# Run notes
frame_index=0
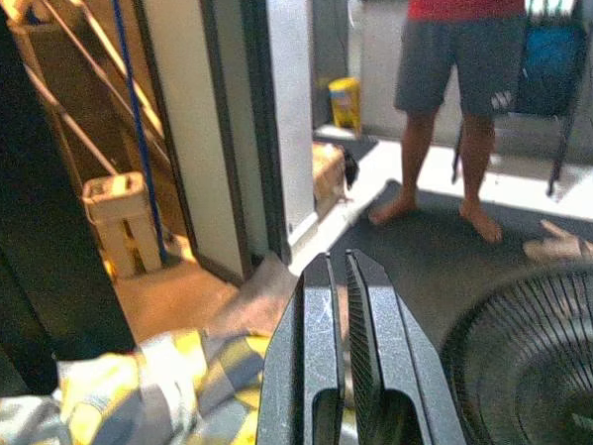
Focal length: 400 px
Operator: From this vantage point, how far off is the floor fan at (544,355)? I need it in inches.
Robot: 16.3 in.
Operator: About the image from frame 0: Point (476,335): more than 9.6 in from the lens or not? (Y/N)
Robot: Y.
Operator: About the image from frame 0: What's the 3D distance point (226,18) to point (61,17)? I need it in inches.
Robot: 19.4 in.
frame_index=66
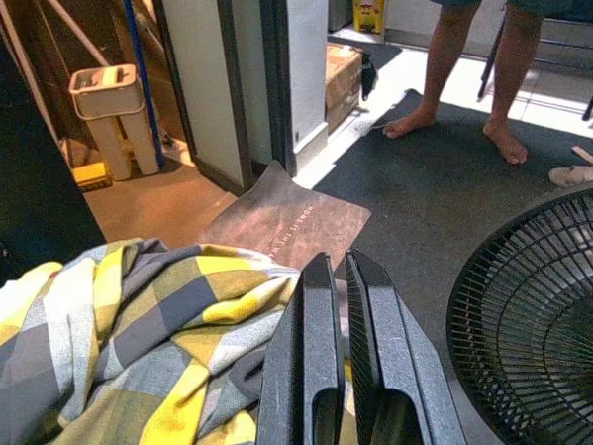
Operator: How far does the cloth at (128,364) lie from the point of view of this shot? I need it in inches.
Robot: 9.2 in.
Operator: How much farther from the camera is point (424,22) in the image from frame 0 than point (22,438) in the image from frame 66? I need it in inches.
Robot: 33.7 in.
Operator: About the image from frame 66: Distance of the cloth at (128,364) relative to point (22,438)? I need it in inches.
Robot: 2.3 in.
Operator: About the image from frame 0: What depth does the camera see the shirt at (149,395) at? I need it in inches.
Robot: 13.3 in.
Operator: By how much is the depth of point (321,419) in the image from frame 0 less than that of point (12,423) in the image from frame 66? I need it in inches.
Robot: 5.7 in.
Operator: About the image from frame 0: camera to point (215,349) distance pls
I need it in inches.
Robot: 15.2 in.
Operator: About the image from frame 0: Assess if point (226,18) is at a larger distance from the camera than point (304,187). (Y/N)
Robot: N.
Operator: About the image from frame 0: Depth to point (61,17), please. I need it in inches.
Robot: 40.7 in.
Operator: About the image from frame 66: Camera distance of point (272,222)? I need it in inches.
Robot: 39.9 in.
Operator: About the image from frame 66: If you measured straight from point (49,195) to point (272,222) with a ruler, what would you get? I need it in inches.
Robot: 25.4 in.
